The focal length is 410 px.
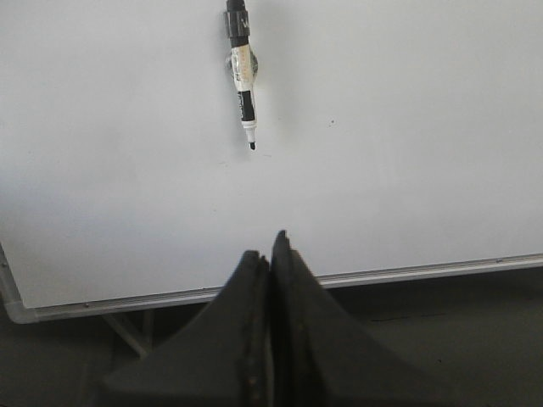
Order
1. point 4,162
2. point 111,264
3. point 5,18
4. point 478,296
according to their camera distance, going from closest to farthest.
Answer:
point 5,18 < point 4,162 < point 111,264 < point 478,296

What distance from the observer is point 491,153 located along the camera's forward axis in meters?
0.443

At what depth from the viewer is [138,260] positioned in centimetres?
46.5

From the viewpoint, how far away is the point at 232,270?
479mm

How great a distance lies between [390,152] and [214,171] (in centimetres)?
18.6

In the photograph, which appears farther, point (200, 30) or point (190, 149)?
point (190, 149)

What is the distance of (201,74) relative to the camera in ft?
1.299

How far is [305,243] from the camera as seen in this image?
0.472 metres

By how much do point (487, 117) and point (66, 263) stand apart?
1.550 feet

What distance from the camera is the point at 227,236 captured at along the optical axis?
0.461 meters

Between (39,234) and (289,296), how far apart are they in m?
0.437

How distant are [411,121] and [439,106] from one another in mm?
31

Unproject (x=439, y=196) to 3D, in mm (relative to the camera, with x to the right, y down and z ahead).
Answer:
(184, 13, 459)

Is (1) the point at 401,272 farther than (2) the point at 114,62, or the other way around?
(1) the point at 401,272

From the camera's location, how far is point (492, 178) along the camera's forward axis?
454 millimetres

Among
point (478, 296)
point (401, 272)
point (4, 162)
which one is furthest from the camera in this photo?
point (478, 296)

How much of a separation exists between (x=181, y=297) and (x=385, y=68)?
1.097 ft

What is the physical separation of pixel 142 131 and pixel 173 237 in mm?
121

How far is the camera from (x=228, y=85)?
40.1 centimetres

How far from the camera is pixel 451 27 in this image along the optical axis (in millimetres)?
395

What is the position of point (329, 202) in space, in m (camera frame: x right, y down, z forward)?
(0.063, 0.019, 0.454)

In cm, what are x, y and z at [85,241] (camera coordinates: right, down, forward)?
(-20.1, 6.1, 45.1)

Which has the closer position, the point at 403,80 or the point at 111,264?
the point at 403,80
